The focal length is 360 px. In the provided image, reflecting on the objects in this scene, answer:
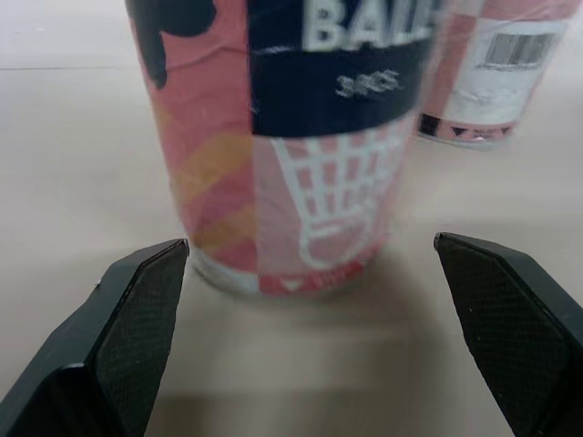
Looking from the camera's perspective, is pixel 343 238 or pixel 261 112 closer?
pixel 261 112

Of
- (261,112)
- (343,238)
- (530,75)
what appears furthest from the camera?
(530,75)

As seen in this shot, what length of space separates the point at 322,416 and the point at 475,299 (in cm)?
4.3

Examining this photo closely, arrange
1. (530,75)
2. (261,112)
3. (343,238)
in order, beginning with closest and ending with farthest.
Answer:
(261,112) < (343,238) < (530,75)

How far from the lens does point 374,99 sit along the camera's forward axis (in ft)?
0.213

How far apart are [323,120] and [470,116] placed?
11.8 centimetres

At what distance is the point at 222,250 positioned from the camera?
0.287ft

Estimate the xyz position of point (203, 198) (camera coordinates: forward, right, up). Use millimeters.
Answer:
(78, -19, 4)

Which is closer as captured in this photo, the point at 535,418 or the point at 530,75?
the point at 535,418

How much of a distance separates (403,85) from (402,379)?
0.065 metres

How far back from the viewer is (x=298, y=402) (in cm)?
8.0

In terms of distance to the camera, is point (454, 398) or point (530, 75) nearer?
point (454, 398)

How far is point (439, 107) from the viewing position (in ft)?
0.501

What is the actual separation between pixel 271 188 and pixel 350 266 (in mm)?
39

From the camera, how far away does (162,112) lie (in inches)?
2.82

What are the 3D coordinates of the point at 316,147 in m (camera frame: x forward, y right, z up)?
(0.066, 0.004, 0.013)

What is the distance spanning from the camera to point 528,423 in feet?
0.211

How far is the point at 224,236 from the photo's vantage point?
0.270 feet

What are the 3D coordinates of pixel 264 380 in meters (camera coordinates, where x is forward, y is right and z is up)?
(0.083, -0.007, -0.038)

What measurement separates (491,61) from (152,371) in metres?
0.155

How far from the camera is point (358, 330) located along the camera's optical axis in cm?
9.3

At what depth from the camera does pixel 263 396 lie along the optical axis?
0.080 meters
